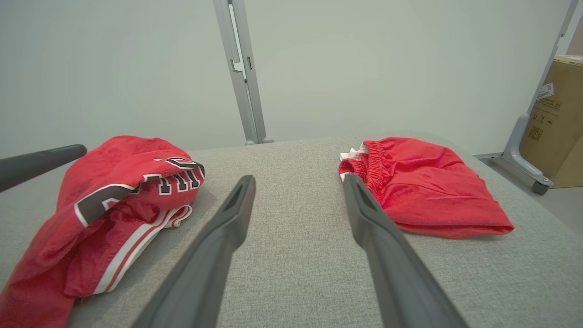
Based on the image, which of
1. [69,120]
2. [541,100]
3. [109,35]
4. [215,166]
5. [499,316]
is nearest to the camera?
[499,316]

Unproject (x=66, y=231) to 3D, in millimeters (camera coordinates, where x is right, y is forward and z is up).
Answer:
(-163, 155, -51)

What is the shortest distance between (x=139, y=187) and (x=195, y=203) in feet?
0.255

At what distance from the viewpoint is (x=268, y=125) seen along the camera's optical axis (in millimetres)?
678

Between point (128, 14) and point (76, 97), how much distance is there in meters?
0.272

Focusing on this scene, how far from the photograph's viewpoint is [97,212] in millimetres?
170

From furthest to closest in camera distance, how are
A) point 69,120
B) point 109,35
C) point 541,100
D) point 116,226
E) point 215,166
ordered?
point 541,100 > point 69,120 > point 109,35 > point 215,166 > point 116,226

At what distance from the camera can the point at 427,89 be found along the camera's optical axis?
0.657 meters

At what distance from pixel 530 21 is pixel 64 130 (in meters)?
1.354

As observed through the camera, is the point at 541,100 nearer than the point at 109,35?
No

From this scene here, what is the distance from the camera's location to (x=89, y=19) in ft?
1.636

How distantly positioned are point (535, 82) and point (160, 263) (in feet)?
3.532

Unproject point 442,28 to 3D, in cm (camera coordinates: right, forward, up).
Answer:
(39.7, 57.0, 35.1)

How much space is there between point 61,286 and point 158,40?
0.557m

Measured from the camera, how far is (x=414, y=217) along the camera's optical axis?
8.32 inches

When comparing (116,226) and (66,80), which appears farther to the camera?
(66,80)

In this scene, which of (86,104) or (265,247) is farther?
(86,104)

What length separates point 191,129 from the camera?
655 mm

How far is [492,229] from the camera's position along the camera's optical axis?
0.208 meters

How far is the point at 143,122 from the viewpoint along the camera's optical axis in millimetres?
632

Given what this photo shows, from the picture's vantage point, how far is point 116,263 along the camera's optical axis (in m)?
0.188

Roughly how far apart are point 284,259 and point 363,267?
71mm

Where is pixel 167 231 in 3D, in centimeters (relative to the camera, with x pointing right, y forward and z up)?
(-13.7, 24.6, -7.8)
